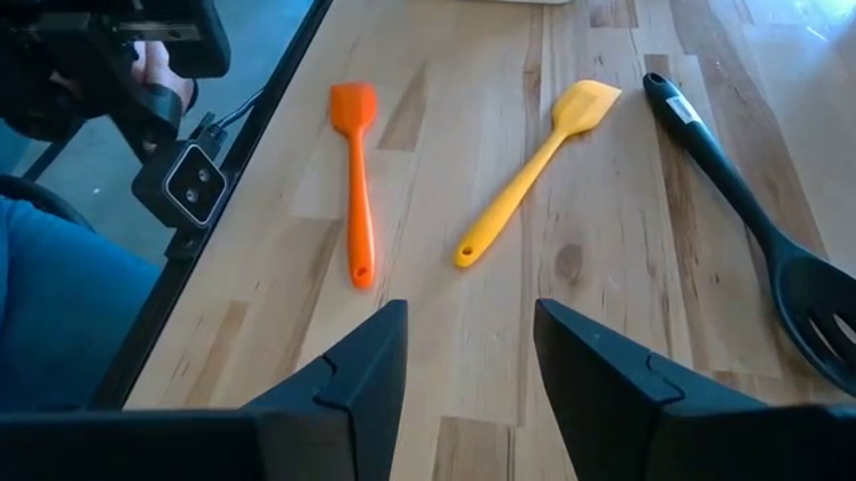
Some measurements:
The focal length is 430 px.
Prompt: Determine the left-right offset of the orange spatula at (355, 99) from the fingertips.
Response: 8.0 centimeters to the left, roughly.

Prompt: Would the jaws have to travel up or down in the wrist-cam image to be aimed directly at the orange spatula at (355, 99)?
Response: Shift up, then it points at the orange spatula at (355, 99).

Prompt: Find: distance between gripper tips and the yellow handle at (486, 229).
Response: It measures 17.6 centimeters.

Prompt: How far is the orange spatula at (355, 99) beyond where the jaws currently end, along the gripper axis?
Response: Looks like 28.9 centimeters.

